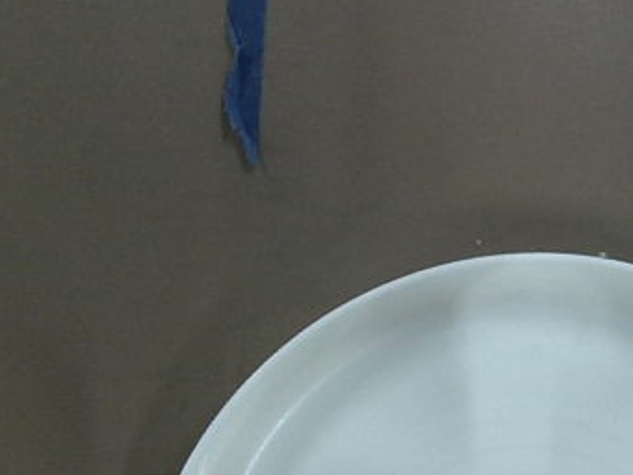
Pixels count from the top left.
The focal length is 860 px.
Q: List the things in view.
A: White plate, blue tape strip, brownish-grey surface
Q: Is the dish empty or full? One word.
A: Empty
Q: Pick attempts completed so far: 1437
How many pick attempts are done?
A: 1437 pick attempts have been completed so far.
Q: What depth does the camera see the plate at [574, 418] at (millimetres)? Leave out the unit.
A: 196
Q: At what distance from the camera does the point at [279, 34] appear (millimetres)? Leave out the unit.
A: 210
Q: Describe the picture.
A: Part of a round white plate sits on a brownish-grey surface, with a torn strip of blue tape near the top.
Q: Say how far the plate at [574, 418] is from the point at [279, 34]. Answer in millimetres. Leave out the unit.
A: 115
